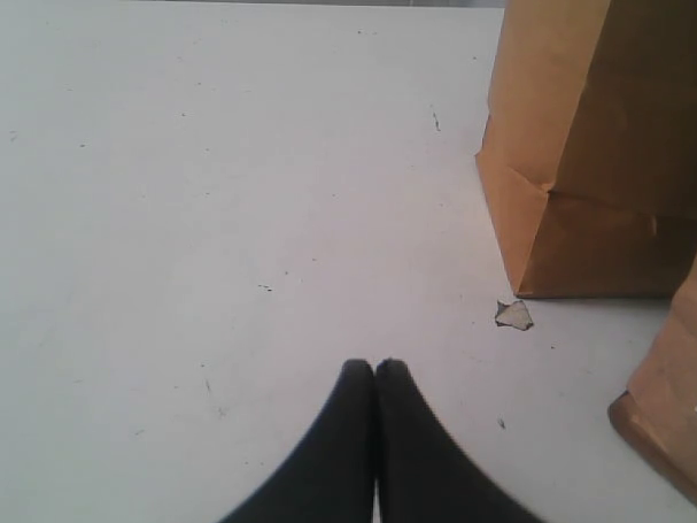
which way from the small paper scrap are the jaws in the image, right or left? left
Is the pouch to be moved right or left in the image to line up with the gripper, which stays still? left
